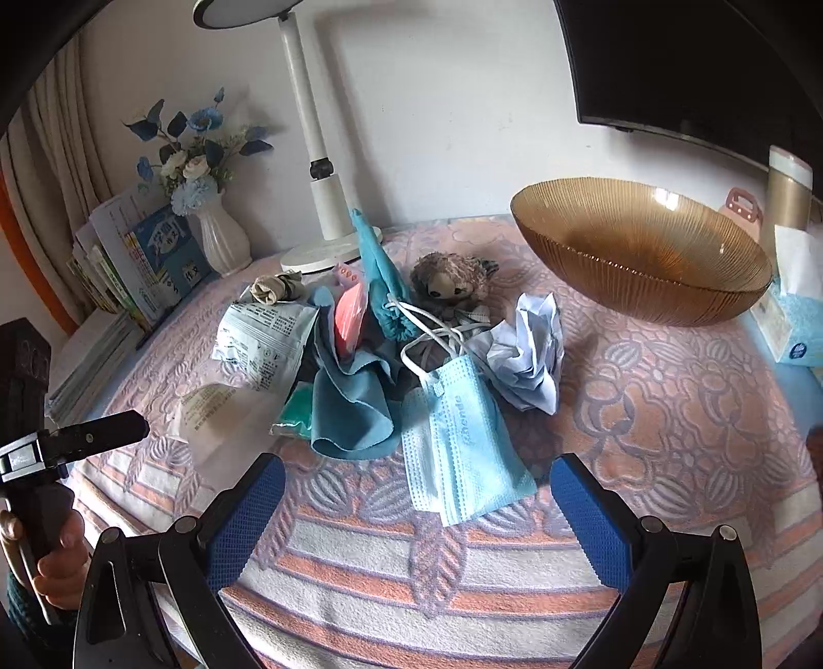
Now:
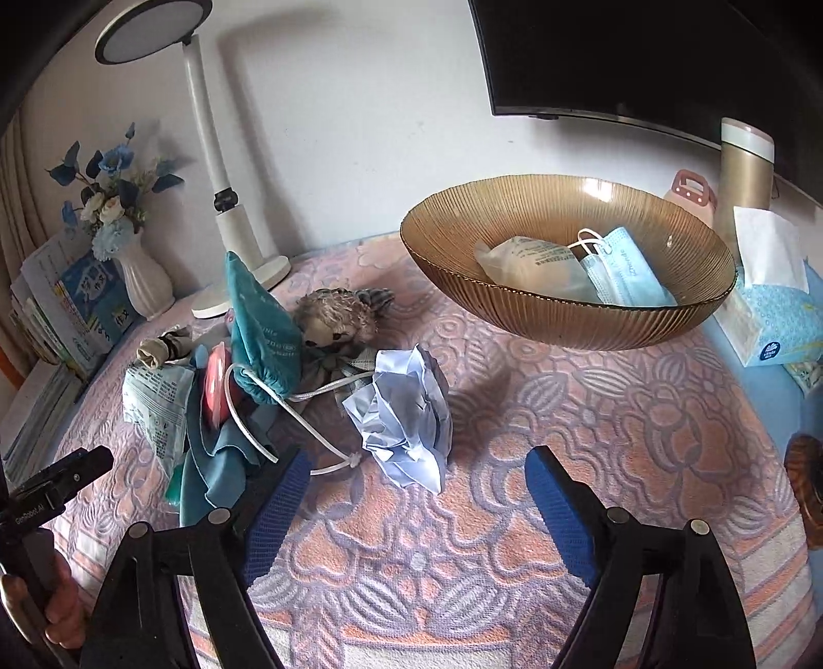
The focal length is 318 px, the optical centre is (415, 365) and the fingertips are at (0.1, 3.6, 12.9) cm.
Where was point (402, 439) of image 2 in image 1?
[529, 367]
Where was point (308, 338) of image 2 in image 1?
[434, 289]
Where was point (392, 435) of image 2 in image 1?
[521, 364]
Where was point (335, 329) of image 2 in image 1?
[457, 284]
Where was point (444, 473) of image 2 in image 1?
[557, 400]
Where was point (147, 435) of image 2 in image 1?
[248, 368]
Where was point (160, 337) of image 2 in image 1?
[277, 277]
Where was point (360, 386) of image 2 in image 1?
[478, 332]
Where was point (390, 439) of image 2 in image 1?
[518, 367]
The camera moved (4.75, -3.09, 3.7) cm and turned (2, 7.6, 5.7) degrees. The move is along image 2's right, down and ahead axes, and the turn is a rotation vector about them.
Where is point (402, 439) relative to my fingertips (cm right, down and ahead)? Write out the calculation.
Same point in image 1: (529, 367)
Lens distortion: too large to triangulate
Depth by eye ~ 13.6 cm
Right of the camera = (x - centre x) * depth / focal length = (402 - 415) * 13.6 / 318 = -0.6 cm
Down from the camera = (y - centre y) * depth / focal length = (439 - 365) * 13.6 / 318 = 3.2 cm
From the fingertips = (right, down, depth) - fingertips = (-0.6, 3.2, 13.6) - (0.1, 3.6, 12.9) = (-0.7, -0.4, 0.7) cm
If I closed now, would that point be between the fingertips? maybe
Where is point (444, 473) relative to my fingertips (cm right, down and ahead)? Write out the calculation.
Same point in image 1: (557, 400)
Lens distortion: small
Without the rotation = (557, 400) rotated by (-2, -7.6, -5.7) degrees = (513, 398)
Disparity in y = 398 - 473 = -75 px
Pixels from centre = 398 - 365 = 33 px
Depth = (focal length * move down - pixels from centre * move ahead) / disparity = (318 * (-3.09) - 33 * 3.7) / (-75) = (-982.62 - 122.1) / (-75) = -1104.72 / (-75) = 14.7 cm
Right of the camera ~ 1.4 cm
Down from the camera ~ 5.2 cm
From the fingertips = (right, down, depth) - fingertips = (1.4, 5.2, 14.7) - (0.1, 3.6, 12.9) = (1.3, 1.6, 1.8) cm
If I closed now, would that point be between the fingertips? no
